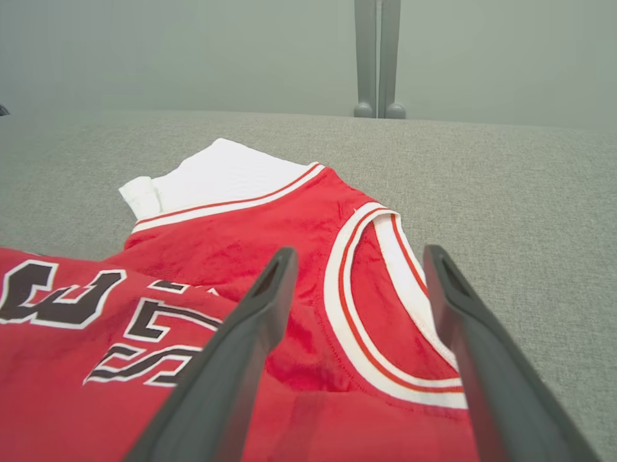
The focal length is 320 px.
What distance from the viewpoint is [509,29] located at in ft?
1.545

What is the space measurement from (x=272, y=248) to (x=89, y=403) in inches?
4.82

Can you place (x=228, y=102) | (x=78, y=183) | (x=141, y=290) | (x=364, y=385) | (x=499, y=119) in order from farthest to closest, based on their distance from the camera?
(x=228, y=102), (x=499, y=119), (x=78, y=183), (x=141, y=290), (x=364, y=385)

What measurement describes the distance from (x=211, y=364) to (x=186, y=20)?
2.328 ft

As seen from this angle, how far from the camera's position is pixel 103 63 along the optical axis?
719 mm

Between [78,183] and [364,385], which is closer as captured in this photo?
[364,385]

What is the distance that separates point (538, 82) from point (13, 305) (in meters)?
0.733

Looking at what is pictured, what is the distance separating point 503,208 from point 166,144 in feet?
1.121

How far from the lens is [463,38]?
50.0cm

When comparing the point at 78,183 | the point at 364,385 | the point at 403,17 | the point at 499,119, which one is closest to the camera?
the point at 364,385

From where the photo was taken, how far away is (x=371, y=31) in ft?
1.757

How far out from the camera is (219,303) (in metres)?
0.180

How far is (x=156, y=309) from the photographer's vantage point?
0.600ft

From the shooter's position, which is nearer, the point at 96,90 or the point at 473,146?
the point at 473,146

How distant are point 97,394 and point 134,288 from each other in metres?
0.054

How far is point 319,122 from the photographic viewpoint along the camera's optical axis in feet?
1.211

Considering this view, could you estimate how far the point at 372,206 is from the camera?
0.237 meters

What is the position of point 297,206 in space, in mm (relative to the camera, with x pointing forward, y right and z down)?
(251, -8, -19)

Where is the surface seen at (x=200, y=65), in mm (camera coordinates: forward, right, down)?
(666, -217, -337)

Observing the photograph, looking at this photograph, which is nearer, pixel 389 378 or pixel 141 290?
pixel 389 378

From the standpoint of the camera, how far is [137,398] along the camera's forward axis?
155 mm

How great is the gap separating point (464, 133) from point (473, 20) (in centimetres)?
30.5

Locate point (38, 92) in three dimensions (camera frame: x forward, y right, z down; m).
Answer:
(0.821, -0.654, -0.339)
